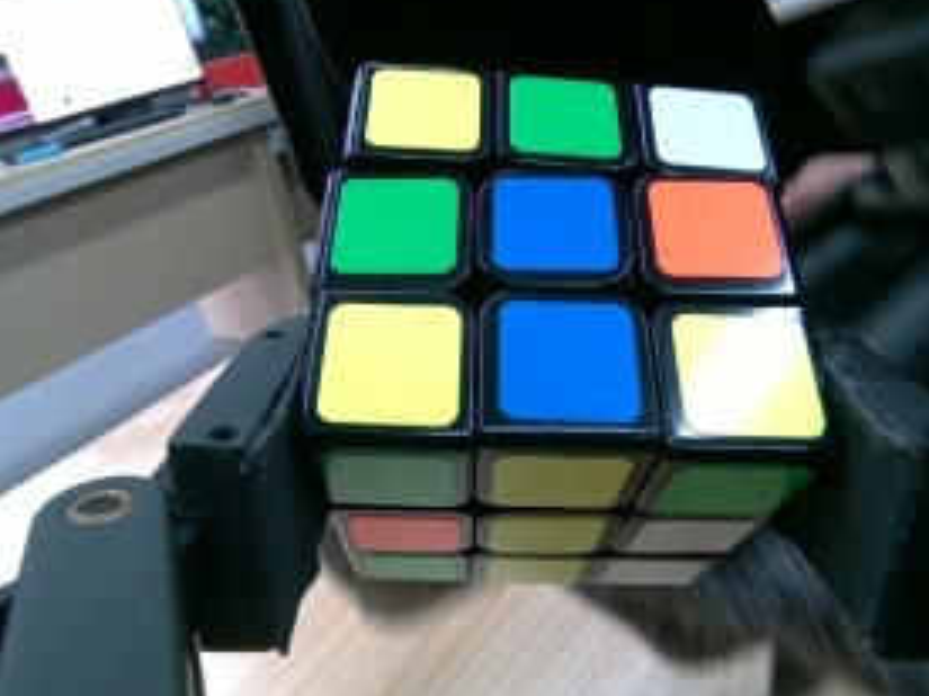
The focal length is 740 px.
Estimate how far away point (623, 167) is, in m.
0.09
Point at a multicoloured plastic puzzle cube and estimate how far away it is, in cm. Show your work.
Pixel: (565, 312)
Edge pixels: (310, 319), (813, 335)
Size in pixels = sqrt((813 - 310)^2 + (335 - 319)^2) = 503 px
True size ≈ 5.8 cm
Distance = focal length * true size / size in pixels = 740 * 5.8 / 503 = 8.5 cm
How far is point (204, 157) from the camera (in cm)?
175.3
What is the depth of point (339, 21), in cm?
144.4
